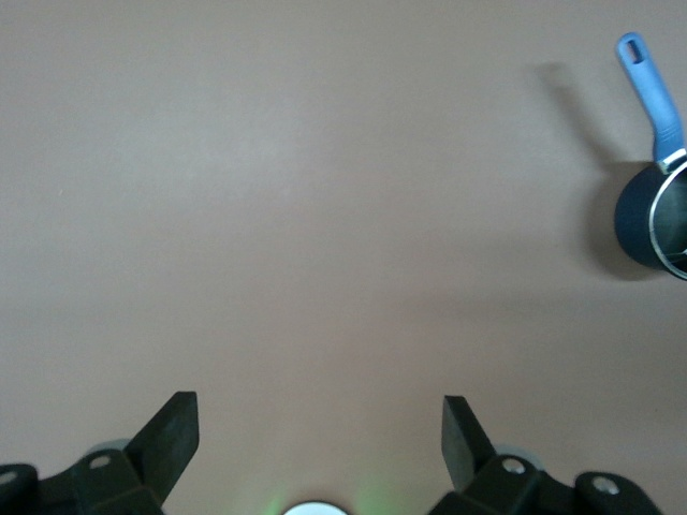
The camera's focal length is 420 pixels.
- Please give distance of the pot @ <644, 215> from point <349, 485>.
A. 60.4 cm
B. 120.5 cm
C. 30.3 cm
D. 15.2 cm
- A
- Please give distance of point <17, 113> from point <268, 34>.
A. 81.0 cm
B. 39.8 cm
- B
- Please give distance of point <619, 250> from point <399, 460>.
A. 10.9 cm
B. 100.1 cm
C. 22.8 cm
D. 47.8 cm
- D
- Please give distance of point <312, 105> from point <180, 409>.
A. 54.1 cm
B. 104.0 cm
- A
- How far is point <268, 34> from where the picture was taken?
A. 30.6 cm
B. 15.9 cm
C. 113.4 cm
D. 58.9 cm
- D
- Tell me the distance from the viewpoint to point <17, 113>.
A. 125.4 cm
B. 253.3 cm
C. 62.1 cm
- C
- which is nearer, the pot @ <644, 215> or point <399, 460>
A. the pot @ <644, 215>
B. point <399, 460>
- A
- I'm trying to figure out how much farther back point <349, 485> is than point <312, 105>. Any idea?
A. 18.4 cm
B. 35.2 cm
C. 9.7 cm
- C
